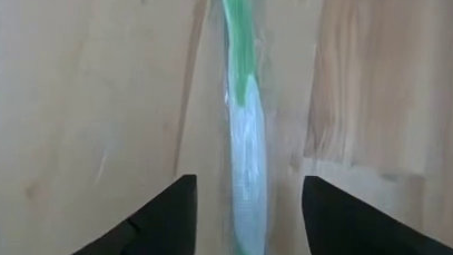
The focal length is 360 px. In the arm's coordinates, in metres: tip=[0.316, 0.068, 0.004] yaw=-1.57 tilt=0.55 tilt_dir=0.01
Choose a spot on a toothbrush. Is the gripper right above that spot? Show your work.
Toothbrush: pixel (249, 170)
Where the gripper would land: (246, 191)
Offset right in the image ≈ 0.001 m
Offset up in the image ≈ 0.007 m
Image right, in the arm's axes = (cos(yaw), sin(yaw)) = (cos(-1.57), sin(-1.57)) = (0.001, -1.000)
Image up, in the arm's axes = (-sin(yaw), cos(yaw)) = (1.000, 0.001)
Move = offset right × image right + offset up × image up = 0.001 × (0.001, -1.000) + 0.007 × (1.000, 0.001) = (0.007, -0.001) m
Goal = tip + move = (0.316, 0.068) + (0.007, -0.001) = (0.323, 0.067) m
Distance to move = √(0.007² + (-0.001)²) = 0.007 m
Lined up (within 0.02 m)? 0.007 < 0.02, so yes
